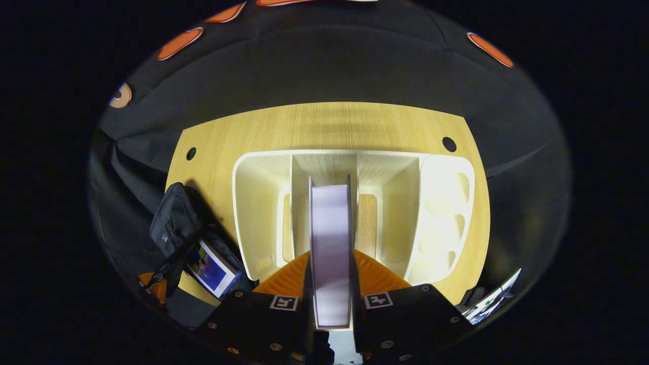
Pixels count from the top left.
<question>Would pixel (233, 280) be more than 68cm from the camera in this shot? Answer yes or no.</question>
<answer>No</answer>
<question>What depth does the camera see pixel (210, 224) at?</question>
<answer>32.5cm</answer>
<question>Which one is closer to the lens, pixel (336, 253) or pixel (235, 109), in this image?</question>
<answer>Pixel (336, 253)</answer>
<question>What's the extra depth of pixel (372, 132) beyond pixel (350, 250)?</question>
<answer>24.0cm</answer>
<question>Please report the distance between the lens and pixel (280, 258).</question>
<answer>32.6cm</answer>
